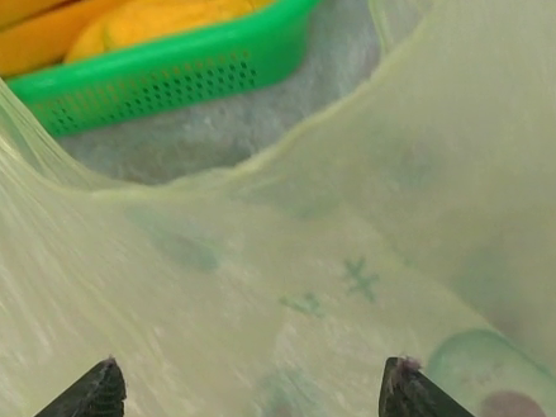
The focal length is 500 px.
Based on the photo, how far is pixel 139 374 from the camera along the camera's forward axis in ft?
0.951

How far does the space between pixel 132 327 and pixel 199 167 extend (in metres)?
0.113

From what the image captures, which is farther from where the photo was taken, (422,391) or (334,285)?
(334,285)

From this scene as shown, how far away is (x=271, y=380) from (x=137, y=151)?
0.184 meters

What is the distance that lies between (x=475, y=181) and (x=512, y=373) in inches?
4.17

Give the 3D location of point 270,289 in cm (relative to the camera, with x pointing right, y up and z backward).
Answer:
(-0.5, -4.8, -29.5)

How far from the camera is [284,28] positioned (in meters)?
0.250

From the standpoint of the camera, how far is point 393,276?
0.934 ft

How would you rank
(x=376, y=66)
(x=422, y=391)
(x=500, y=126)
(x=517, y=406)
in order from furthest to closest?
(x=376, y=66)
(x=500, y=126)
(x=517, y=406)
(x=422, y=391)

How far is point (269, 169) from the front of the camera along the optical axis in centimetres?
31.2

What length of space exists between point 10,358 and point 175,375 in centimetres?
9.8

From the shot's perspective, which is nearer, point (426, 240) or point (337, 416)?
point (337, 416)

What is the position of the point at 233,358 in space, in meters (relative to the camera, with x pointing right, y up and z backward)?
(-0.026, -0.086, -0.284)

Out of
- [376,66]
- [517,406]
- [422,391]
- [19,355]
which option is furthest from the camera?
[376,66]

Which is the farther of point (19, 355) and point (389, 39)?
point (389, 39)

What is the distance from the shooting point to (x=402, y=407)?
85mm

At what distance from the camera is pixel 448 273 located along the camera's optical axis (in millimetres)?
280

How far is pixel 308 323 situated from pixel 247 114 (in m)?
0.149

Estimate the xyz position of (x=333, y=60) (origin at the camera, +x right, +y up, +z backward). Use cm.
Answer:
(3.8, 10.3, -34.7)

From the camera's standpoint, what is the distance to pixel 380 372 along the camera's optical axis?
26.7cm

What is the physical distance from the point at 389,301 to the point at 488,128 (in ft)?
0.395

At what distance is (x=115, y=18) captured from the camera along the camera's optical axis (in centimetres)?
29.7

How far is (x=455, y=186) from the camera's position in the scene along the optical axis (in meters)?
0.297
